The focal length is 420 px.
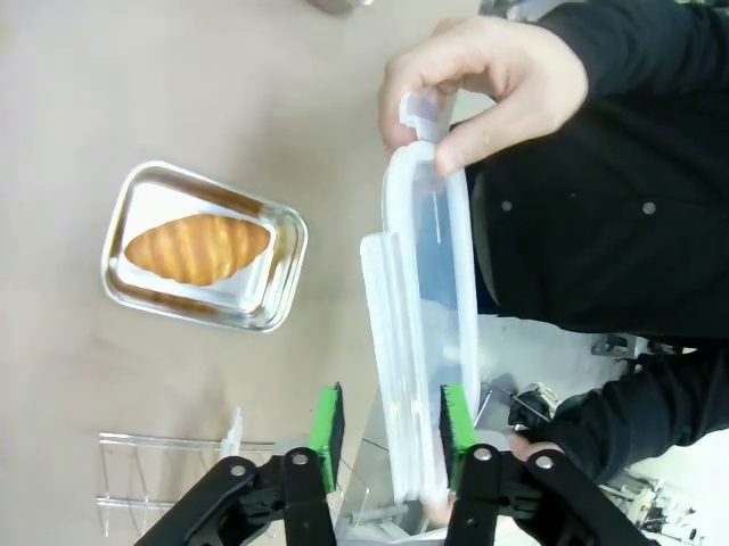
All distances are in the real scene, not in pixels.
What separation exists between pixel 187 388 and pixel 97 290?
13.8cm

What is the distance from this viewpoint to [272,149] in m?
0.42

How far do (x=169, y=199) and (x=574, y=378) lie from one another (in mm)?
2653

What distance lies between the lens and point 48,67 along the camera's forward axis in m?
0.29

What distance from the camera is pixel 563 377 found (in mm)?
2312

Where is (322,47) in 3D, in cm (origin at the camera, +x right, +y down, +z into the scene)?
(-4.0, -27.6, 42.4)

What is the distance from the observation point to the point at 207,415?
41.7 centimetres

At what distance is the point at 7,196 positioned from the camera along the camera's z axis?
291 millimetres

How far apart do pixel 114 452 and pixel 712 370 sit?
0.66 metres

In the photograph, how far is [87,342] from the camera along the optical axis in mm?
349

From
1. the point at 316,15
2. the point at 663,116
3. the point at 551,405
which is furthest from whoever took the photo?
the point at 551,405

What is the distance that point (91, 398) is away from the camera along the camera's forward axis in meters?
0.35

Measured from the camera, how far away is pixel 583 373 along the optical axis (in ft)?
8.01

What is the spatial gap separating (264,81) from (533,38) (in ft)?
1.00

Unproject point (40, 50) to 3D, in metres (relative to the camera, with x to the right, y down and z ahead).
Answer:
(-0.321, -0.239, 0.277)

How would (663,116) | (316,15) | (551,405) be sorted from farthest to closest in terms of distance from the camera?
(551,405) > (316,15) > (663,116)

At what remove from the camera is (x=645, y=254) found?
0.37m

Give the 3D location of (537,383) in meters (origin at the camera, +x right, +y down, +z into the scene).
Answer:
(1.024, 0.557, 2.181)

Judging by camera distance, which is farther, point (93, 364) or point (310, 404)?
point (310, 404)

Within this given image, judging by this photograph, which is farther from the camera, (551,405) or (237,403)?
(551,405)

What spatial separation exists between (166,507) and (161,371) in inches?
6.74

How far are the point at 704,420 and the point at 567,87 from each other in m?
0.39

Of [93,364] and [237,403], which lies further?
[237,403]
